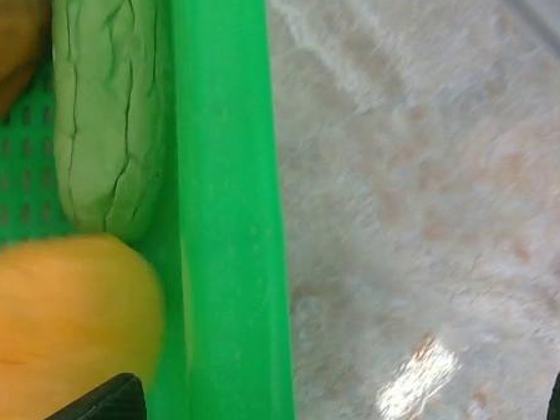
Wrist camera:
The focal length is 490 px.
Which gripper side, left or right, should face the food at <42, 318> for a sideways push, as the camera sees it?
1. right
2. left

2.

Suppose the picture is rotated 270 degrees counterclockwise. Is the food at <42, 318> then in the top or bottom half?
1. top
2. bottom

1.

